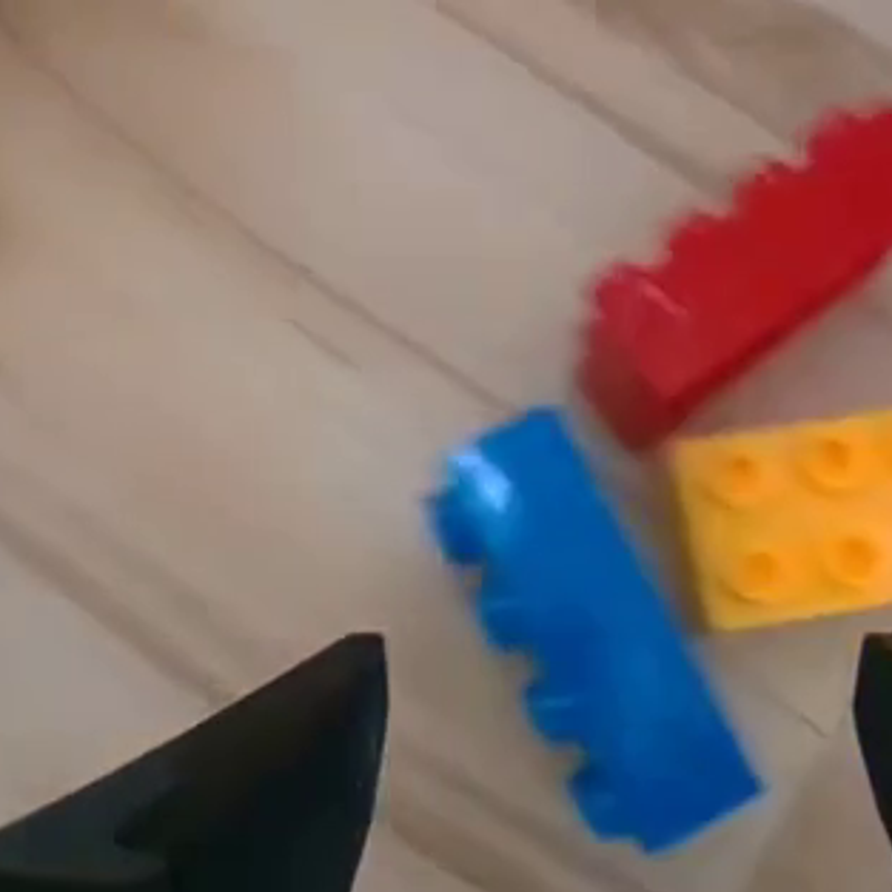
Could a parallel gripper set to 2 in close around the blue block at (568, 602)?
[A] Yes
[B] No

[A]

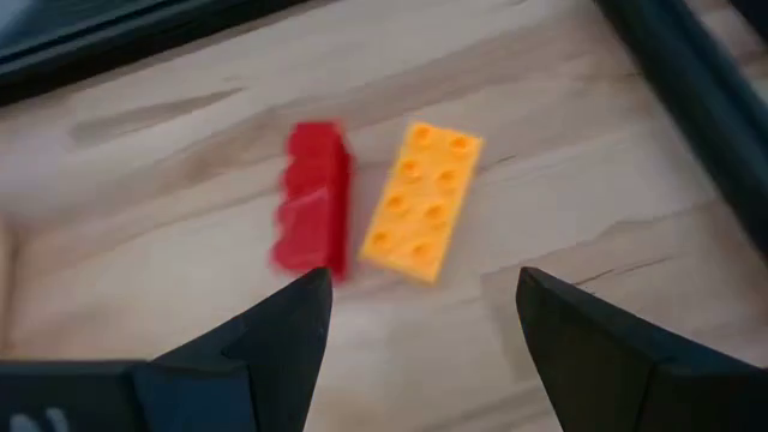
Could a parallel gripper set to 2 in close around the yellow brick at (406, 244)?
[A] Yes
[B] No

[A]

